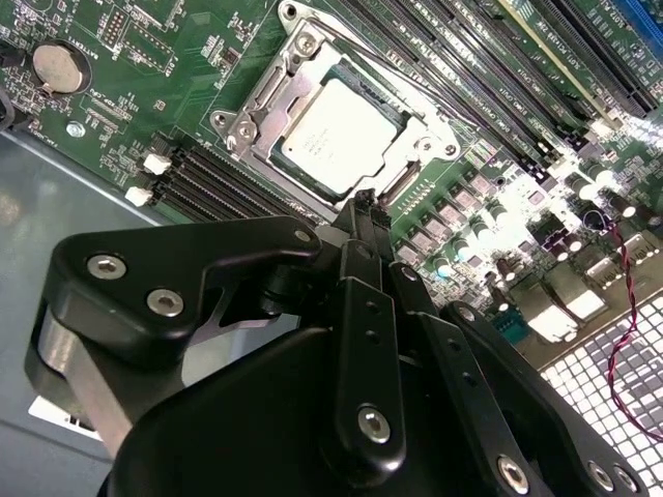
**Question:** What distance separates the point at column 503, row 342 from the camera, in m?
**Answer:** 0.111 metres.

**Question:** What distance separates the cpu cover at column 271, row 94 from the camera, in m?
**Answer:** 0.178 metres.

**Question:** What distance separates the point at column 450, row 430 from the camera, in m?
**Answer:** 0.073 metres.

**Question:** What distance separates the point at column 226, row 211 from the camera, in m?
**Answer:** 0.214 metres.

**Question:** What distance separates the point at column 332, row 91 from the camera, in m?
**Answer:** 0.176 metres.

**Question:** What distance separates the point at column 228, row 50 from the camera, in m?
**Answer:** 0.174 metres.

